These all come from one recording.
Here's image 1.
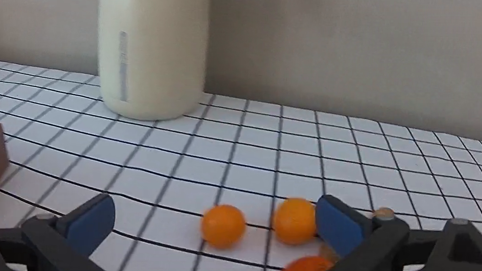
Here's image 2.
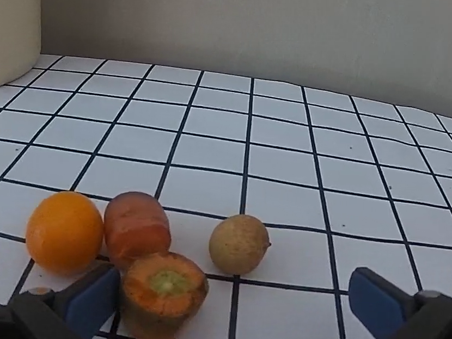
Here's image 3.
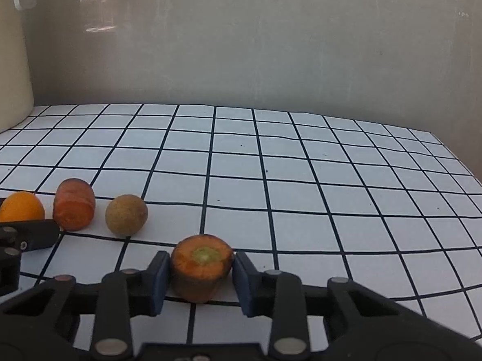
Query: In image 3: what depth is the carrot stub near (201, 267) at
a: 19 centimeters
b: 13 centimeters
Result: b
